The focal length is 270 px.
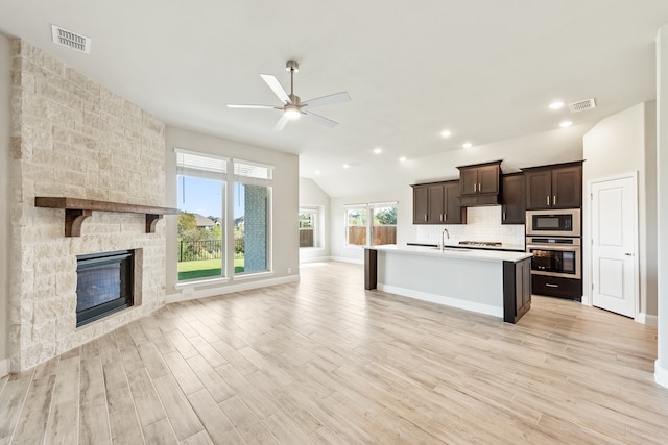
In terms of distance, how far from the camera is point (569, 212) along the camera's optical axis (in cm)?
505

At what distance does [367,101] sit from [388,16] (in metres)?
1.56

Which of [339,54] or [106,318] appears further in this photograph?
[106,318]

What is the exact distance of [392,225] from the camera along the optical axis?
29.8 feet

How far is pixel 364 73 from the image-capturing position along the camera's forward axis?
120 inches

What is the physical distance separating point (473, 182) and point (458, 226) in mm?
1311

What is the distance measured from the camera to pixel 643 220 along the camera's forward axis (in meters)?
3.85

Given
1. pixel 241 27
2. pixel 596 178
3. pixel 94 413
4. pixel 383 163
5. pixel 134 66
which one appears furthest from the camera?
pixel 383 163

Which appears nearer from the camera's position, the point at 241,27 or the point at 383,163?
the point at 241,27

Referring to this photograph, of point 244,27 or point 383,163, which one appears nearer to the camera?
point 244,27

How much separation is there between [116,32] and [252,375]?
10.9 ft

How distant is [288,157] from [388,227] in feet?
14.3

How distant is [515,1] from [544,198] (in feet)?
14.6

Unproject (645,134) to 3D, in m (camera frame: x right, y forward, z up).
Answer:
(4.31, 3.76, 1.21)

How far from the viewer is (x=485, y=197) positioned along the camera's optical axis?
6156 mm

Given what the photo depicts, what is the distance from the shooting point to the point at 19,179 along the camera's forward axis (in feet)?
8.48

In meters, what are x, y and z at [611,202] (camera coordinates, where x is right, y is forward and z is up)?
(4.41, 4.32, 0.32)

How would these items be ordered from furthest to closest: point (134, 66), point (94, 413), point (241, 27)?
point (134, 66) > point (241, 27) > point (94, 413)

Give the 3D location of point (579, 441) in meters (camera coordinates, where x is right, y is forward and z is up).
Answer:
(1.58, 1.74, -1.41)

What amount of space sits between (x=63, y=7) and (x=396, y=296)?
216 inches

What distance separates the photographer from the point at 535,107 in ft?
12.9

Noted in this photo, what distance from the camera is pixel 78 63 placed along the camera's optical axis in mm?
2924

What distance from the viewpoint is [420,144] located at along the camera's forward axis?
19.1 ft
